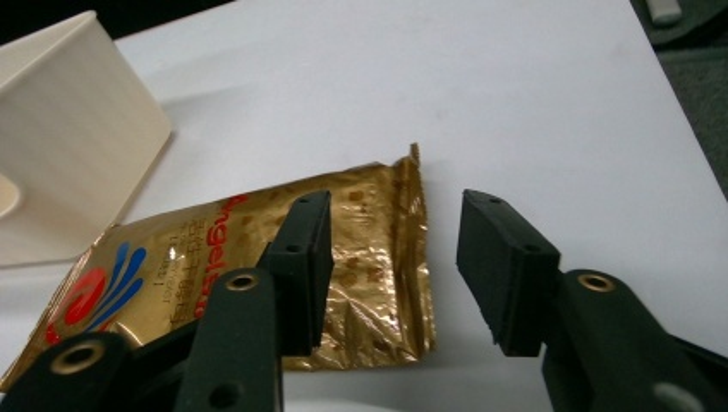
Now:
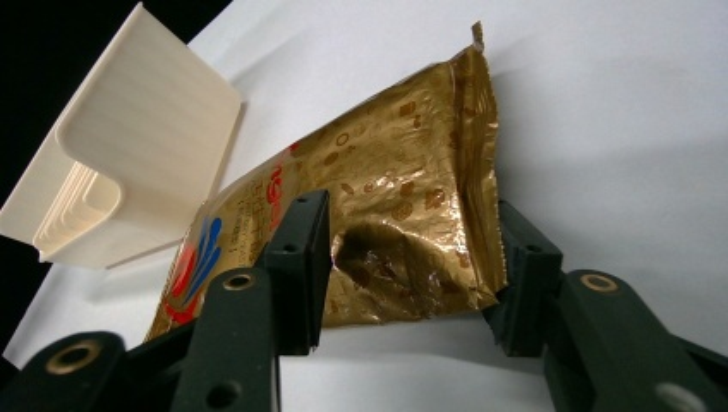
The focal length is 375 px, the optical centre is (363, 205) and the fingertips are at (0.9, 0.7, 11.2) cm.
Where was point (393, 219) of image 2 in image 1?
[339, 285]
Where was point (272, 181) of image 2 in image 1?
[215, 225]
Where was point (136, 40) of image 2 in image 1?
[80, 45]
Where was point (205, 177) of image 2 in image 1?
[116, 198]
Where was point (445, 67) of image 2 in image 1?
[388, 171]
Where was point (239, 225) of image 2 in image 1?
[169, 260]
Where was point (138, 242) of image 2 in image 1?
[10, 253]
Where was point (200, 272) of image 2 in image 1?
[113, 299]
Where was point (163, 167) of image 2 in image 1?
[74, 179]
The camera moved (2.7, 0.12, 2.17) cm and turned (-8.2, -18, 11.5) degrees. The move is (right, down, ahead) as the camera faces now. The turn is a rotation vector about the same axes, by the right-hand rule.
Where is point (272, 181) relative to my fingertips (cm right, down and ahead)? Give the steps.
Same point in image 1: (215, 225)
Lens distortion: small
Without the rotation = (215, 225) rotated by (8.2, 18, -11.5) degrees = (341, 187)
Parallax in x = 341 - 272 = 69 px
Pixels from centre = 341 - 363 = -22 px
Depth = (focal length * move right - pixels from centre * move ahead) / parallax = (375 * 2.7 - (-22) * 2.17) / 69 = (1012.5 - (-47.74)) / 69 = 1060.24 / 69 = 15.4 cm
Right of the camera = (x - centre x) * depth / focal length = (272 - 363) * 15.4 / 375 = -3.7 cm
Down from the camera = (y - centre y) * depth / focal length = (181 - 205) * 15.4 / 375 = -1.0 cm
Offset = (right, down, depth) - fingertips = (-3.7, -1.0, 15.4) - (0.9, 0.7, 11.2) = (-4.6, -1.7, 4.2) cm
Is that point where the fingertips would close? no
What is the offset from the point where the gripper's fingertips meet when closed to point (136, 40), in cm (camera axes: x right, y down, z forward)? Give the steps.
Same point in image 1: (80, 45)
Lens distortion: small
Without the rotation = (80, 45) rotated by (8.2, 18, -11.5) degrees = (197, 55)
Parallax in x = 197 - 136 = 61 px
Pixels from centre = 197 - 363 = -166 px
Depth = (focal length * move right - pixels from centre * move ahead) / parallax = (375 * 2.7 - (-166) * 2.17) / 61 = (1012.5 - (-360.22)) / 61 = 1372.72 / 61 = 22.5 cm
Right of the camera: about -13.8 cm
Down from the camera: about -10.1 cm
Offset = (right, down, depth) - fingertips = (-13.8, -10.1, 22.5) - (0.9, 0.7, 11.2) = (-14.7, -10.8, 11.3) cm
Is that point where the fingertips would close? no
